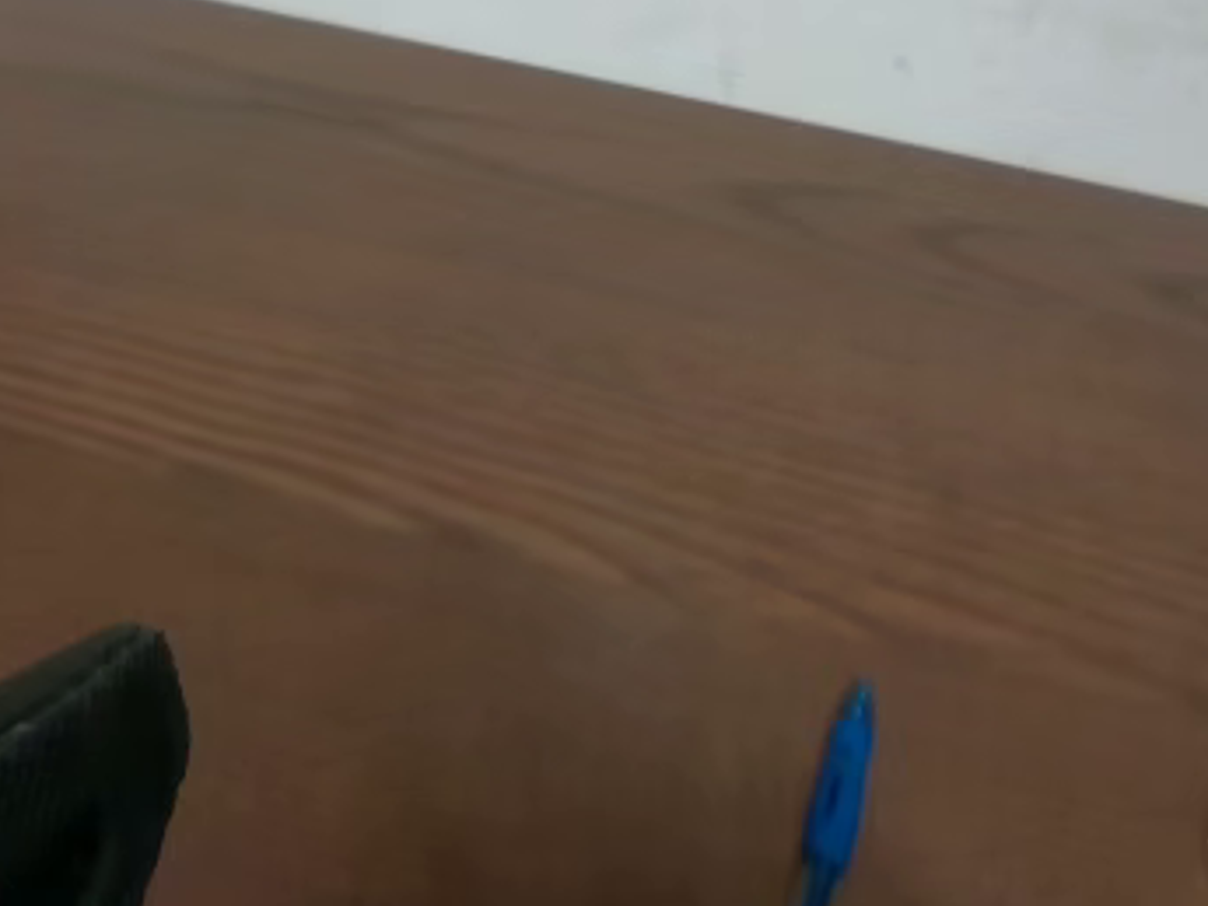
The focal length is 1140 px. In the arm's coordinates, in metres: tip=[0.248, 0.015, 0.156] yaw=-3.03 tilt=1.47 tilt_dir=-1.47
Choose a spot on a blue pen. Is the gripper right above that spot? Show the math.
Blue pen: pixel (831, 795)
Where the gripper would land: below the image
Error right in the image ≈ 0.059 m
Error up in the image ≈ 0.104 m
Image right, in the arm's axes = (cos(yaw), sin(yaw)) = (cos(-3.03), sin(-3.03)) = (-0.994, -0.111)
Image up, in the arm's axes = (-sin(yaw), cos(yaw)) = (0.111, -0.994)
Move = error right × image right + error up × image up = 0.059 × (-0.994, -0.111) + 0.104 × (0.111, -0.994) = (-0.047, -0.110) m
New position = tip + move = (0.248, 0.015) + (-0.047, -0.110) = (0.201, -0.095) m
Length of the move = √((-0.047)² + (-0.110)²) = 0.120 m
Lined up (within 0.02 m)? 0.120 ≥ 0.02, so no
